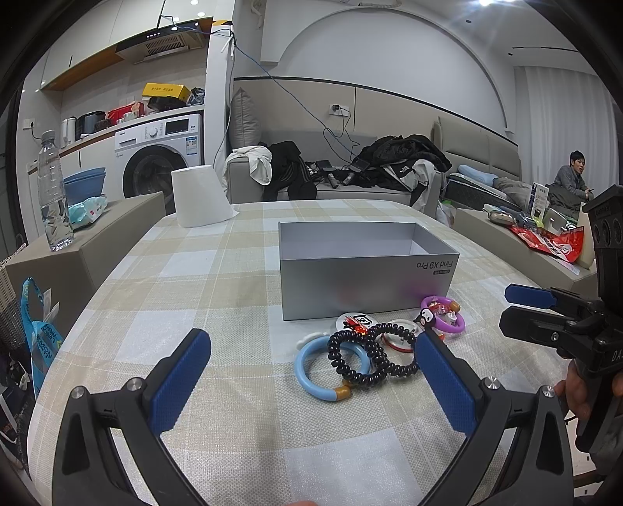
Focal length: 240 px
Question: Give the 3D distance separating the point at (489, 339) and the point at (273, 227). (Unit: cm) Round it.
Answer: Estimated: 39 centimeters.

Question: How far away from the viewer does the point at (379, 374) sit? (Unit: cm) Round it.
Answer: The depth is 16 centimeters.

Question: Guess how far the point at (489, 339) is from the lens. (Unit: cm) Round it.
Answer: I'd say 19 centimeters.

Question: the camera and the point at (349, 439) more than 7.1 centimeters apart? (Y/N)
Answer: Y

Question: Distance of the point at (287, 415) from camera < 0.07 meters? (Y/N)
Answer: N

